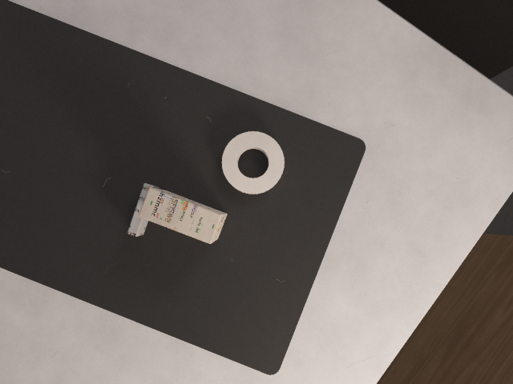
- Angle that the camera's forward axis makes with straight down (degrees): 2°
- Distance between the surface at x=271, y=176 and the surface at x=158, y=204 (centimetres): 13 cm
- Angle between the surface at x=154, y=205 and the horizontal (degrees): 0°
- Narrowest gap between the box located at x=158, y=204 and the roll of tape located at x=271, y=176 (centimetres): 3 cm
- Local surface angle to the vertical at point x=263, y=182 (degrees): 90°
